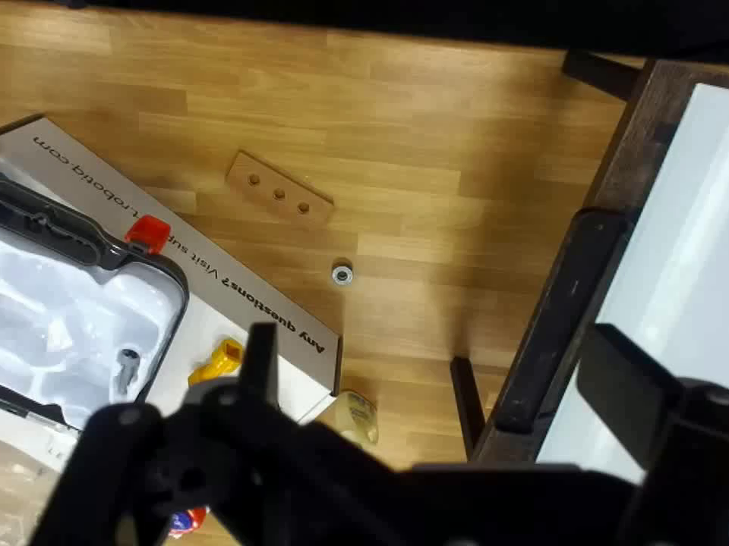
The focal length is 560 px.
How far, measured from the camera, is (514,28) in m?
0.53

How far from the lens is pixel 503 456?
0.49 meters

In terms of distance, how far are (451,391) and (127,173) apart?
1.539 feet

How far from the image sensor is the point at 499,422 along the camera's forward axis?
1.565 feet

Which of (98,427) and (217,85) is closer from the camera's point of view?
(98,427)

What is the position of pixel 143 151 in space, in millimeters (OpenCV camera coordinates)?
(-238, -131, 585)

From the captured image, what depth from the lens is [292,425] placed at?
0.323 ft

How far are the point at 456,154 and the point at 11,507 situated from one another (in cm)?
68.5

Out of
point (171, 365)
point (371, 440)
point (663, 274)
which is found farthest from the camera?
point (371, 440)

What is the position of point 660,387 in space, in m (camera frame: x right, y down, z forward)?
(0.067, 0.026, 0.130)

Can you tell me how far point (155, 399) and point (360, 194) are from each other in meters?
0.32

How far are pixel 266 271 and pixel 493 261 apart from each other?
10.14 inches

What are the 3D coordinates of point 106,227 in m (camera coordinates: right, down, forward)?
(-0.241, -0.042, 0.507)

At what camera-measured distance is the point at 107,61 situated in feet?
1.79

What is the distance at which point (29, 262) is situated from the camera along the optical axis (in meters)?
0.48

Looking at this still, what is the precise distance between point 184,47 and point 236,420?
1.715 feet

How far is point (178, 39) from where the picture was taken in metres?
0.54

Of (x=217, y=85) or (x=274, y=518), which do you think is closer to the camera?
(x=274, y=518)

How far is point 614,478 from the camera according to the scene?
0.324ft

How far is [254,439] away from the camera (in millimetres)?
98

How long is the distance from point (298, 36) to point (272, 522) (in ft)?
1.69

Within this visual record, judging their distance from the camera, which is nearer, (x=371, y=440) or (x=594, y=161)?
(x=594, y=161)

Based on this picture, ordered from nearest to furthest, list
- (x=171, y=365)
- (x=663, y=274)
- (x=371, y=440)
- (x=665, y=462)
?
(x=665, y=462), (x=663, y=274), (x=171, y=365), (x=371, y=440)
